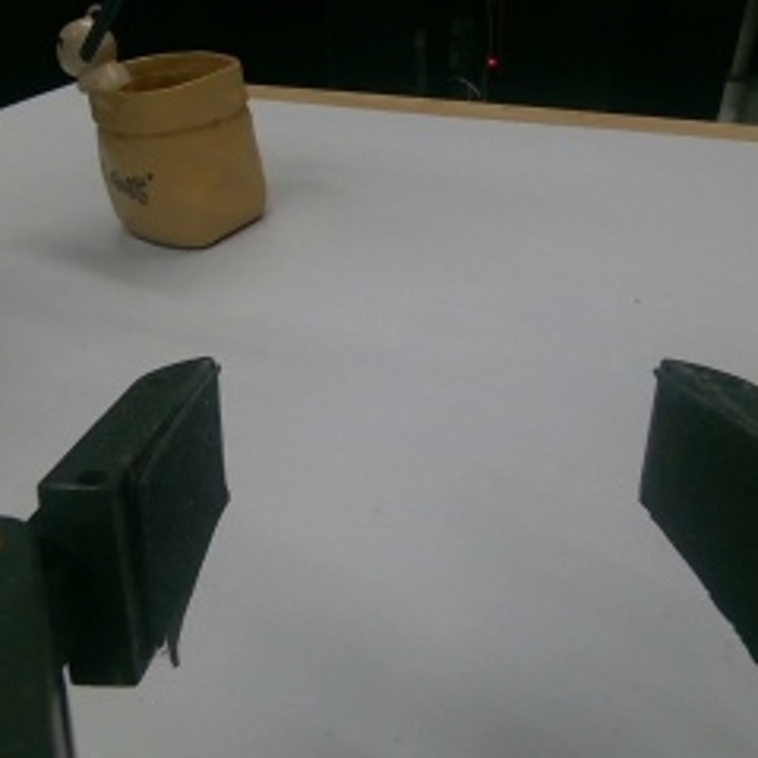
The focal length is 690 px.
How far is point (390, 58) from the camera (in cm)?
171.3
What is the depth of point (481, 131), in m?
0.44
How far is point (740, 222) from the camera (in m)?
0.31
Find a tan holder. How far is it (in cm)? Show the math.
Position in the image: (175, 146)
Endpoints: (103, 165), (252, 135)
Size in the image = √((252 − 103)² + (165 − 135)²) = 152 px
Real size ≈ 7.3 cm
Depth = focal length × real size ÷ size in the image = 690 × 7.3 ÷ 152 = 33.1 cm
